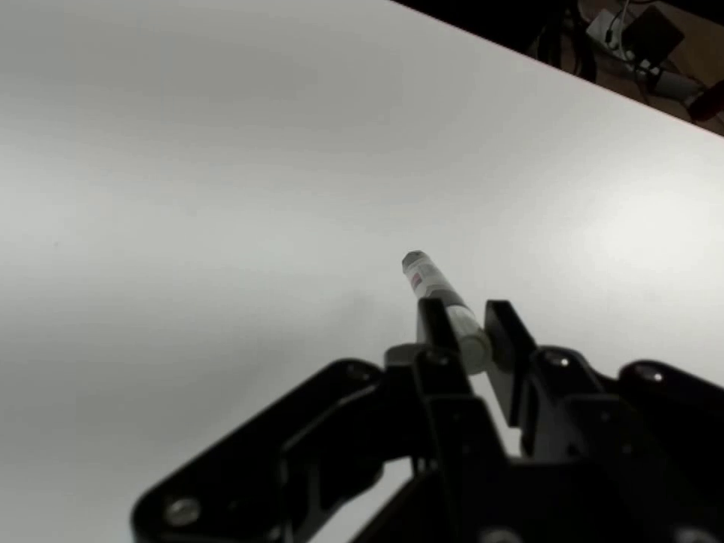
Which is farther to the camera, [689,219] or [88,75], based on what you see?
[689,219]

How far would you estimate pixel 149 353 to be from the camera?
0.33m

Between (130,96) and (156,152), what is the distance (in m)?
0.04

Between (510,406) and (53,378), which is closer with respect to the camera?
(510,406)

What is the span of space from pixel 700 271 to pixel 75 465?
42.9 centimetres

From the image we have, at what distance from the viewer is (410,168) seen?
388 millimetres

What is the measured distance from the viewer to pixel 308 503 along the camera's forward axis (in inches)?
4.10

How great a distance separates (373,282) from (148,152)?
16.9 cm

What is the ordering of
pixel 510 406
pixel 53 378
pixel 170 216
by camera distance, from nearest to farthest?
1. pixel 510 406
2. pixel 53 378
3. pixel 170 216

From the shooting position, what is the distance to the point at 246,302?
1.129ft

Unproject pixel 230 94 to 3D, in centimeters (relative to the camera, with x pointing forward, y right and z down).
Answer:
(38.3, -9.1, -12.2)

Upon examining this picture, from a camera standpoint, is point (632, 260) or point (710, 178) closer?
point (632, 260)

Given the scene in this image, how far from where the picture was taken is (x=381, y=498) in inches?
12.58

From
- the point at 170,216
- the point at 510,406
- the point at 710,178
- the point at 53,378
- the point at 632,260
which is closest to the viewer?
the point at 510,406

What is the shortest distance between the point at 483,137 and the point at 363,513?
0.27 meters

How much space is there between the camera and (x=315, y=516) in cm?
10.8

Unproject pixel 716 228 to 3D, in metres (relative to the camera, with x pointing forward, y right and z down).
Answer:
(0.414, 0.267, -0.033)

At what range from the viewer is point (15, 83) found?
0.36 m

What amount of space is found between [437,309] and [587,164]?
30.7 centimetres

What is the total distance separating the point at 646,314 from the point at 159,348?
0.32m

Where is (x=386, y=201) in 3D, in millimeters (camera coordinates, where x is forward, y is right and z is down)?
(378, 17, -48)

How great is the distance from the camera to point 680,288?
0.40 metres

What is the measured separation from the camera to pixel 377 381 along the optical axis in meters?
0.12
